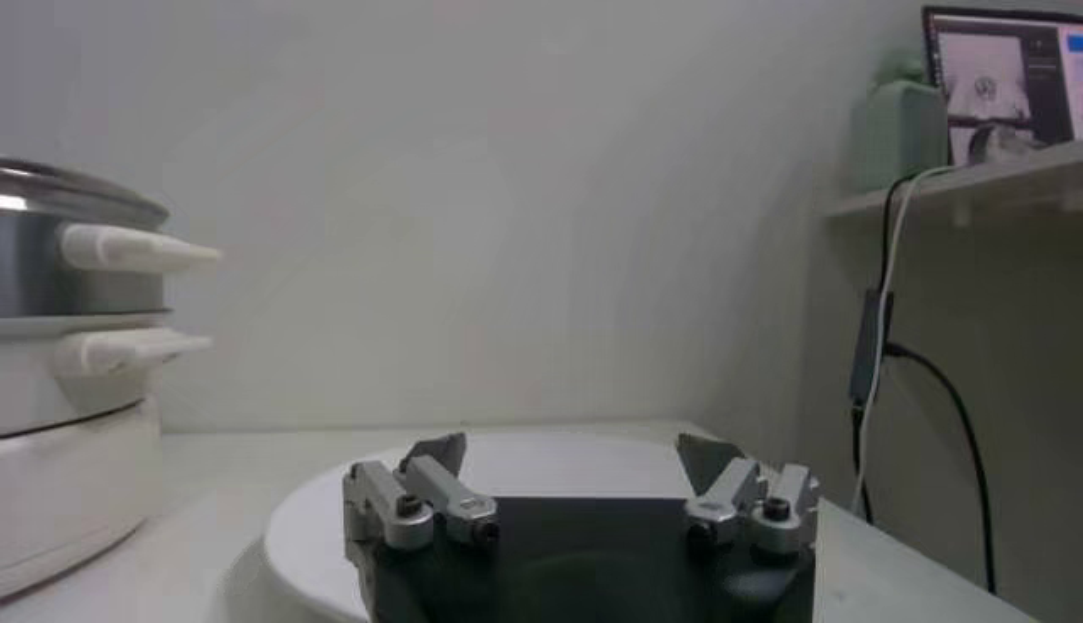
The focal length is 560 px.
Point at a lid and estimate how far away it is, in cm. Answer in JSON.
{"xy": [43, 188], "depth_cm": 30.4}
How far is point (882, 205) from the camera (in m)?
0.716
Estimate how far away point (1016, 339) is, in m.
0.838
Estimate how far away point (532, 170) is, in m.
0.702
